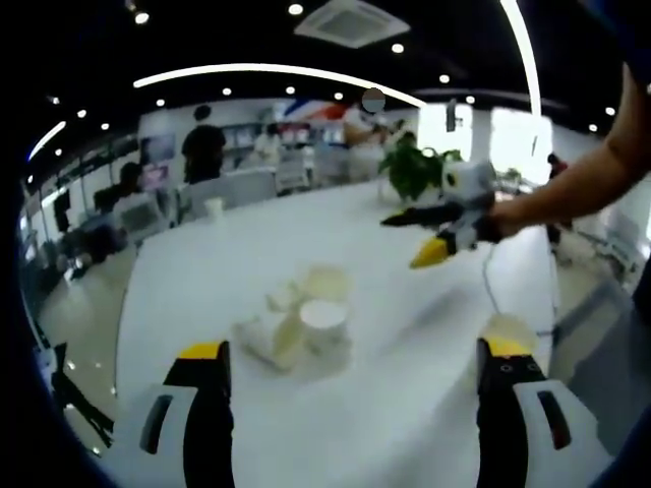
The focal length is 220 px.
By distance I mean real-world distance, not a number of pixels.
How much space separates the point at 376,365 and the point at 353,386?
48mm

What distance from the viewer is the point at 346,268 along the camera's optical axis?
51.4 cm

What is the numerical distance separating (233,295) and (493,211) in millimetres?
513

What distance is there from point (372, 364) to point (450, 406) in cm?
12.6

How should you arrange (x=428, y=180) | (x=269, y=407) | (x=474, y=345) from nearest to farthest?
(x=269, y=407), (x=474, y=345), (x=428, y=180)

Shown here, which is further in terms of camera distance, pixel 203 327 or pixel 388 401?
pixel 203 327

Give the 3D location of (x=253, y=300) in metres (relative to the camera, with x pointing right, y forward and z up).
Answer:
(-0.188, 0.402, -0.102)

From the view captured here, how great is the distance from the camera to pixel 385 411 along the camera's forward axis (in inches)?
8.11

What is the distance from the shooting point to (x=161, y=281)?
1.427 feet

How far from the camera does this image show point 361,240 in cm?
66.7

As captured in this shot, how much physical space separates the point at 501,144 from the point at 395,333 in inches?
236.42

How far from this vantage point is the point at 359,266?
1.711ft

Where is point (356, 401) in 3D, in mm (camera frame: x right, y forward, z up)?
(12, 221, -186)

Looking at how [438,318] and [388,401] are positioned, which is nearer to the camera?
[388,401]

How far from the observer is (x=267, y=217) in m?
0.892

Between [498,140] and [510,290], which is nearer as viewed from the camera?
[510,290]

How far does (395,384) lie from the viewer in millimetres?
241

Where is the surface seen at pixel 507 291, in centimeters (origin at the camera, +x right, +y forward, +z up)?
(38.9, 41.7, -10.0)

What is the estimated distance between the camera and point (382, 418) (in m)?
0.196

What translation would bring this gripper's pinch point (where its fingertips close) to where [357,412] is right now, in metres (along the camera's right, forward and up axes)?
(0.015, 0.082, -0.143)

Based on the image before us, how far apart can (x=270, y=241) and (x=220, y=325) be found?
0.367 metres

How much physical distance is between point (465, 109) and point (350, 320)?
6.403m

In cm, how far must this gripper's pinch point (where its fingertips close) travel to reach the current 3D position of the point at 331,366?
18.2

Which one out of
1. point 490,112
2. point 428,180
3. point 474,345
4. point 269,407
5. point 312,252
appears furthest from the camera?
point 490,112

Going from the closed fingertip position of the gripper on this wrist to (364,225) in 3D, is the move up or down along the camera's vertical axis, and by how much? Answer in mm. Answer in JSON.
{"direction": "up", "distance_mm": 141}

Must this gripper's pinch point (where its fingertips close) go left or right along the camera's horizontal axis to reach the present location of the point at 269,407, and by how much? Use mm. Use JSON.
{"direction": "left", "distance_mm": 93}

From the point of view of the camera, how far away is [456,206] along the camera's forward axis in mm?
316
